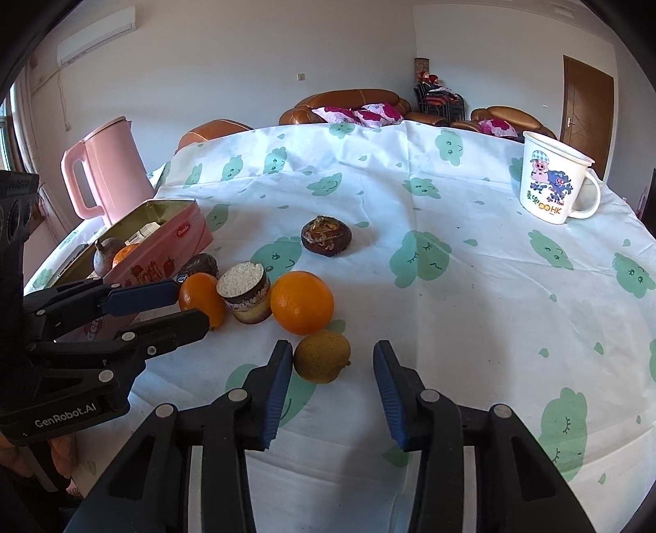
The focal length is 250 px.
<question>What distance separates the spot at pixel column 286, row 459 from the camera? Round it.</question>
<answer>4 inches</answer>
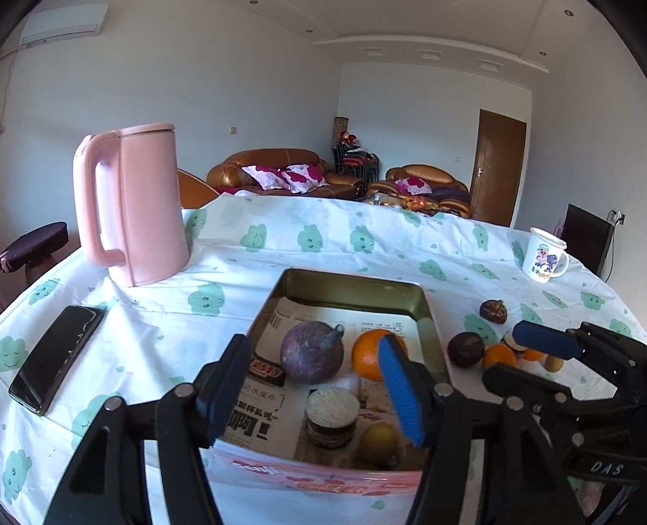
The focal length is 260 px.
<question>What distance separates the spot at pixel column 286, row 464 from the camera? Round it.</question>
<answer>4 inches</answer>
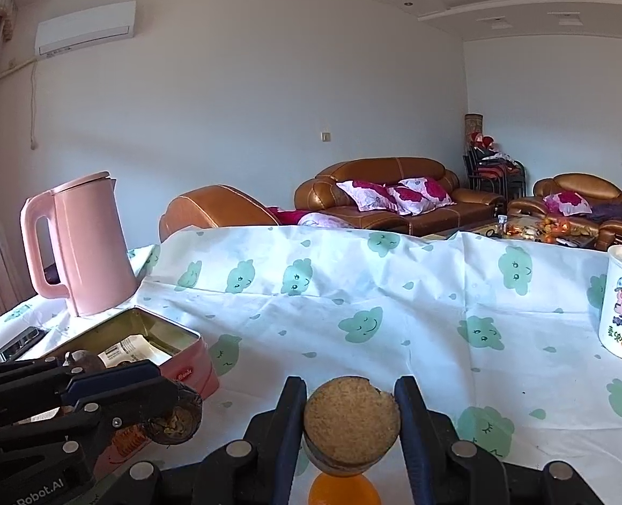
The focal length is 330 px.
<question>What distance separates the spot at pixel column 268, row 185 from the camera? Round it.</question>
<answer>110 inches</answer>
